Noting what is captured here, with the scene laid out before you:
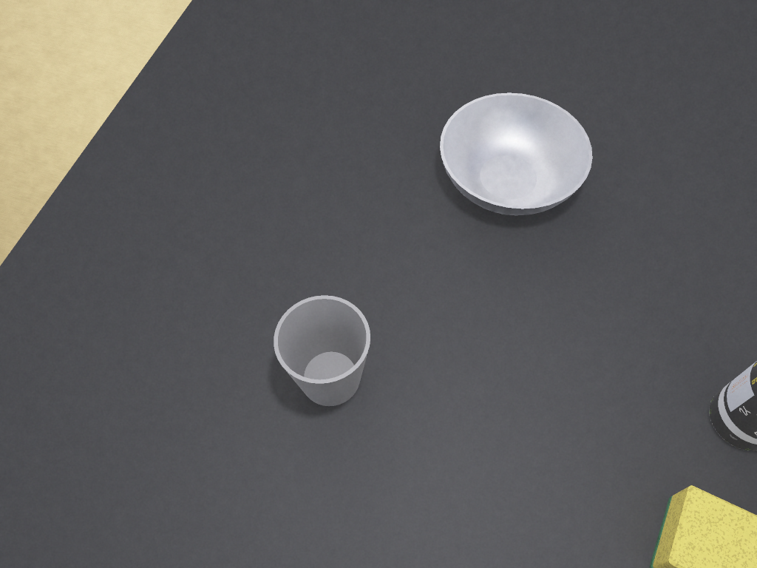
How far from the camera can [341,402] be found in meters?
0.537

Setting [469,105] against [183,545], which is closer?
[183,545]

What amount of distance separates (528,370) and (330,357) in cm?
16.9

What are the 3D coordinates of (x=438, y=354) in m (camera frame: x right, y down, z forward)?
(0.051, 0.061, 0.560)

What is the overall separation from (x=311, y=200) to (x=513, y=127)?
0.219 meters

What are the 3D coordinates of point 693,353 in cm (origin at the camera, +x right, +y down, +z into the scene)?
(27.0, 5.9, 55.7)

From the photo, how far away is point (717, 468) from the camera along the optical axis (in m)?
0.509

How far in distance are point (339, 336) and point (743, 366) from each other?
13.48 inches

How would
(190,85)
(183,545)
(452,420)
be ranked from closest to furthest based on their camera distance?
(183,545) → (452,420) → (190,85)

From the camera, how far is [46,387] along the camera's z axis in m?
0.551

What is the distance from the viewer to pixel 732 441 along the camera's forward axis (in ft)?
1.667

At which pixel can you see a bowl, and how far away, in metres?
[515,153], 0.665 metres

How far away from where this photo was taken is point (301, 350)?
533 millimetres

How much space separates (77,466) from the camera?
20.37 inches

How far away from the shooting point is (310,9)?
78.7 centimetres

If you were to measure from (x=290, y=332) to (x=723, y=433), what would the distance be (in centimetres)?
34.9

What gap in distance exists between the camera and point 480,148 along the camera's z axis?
66.4cm

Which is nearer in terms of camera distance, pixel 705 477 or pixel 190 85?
pixel 705 477
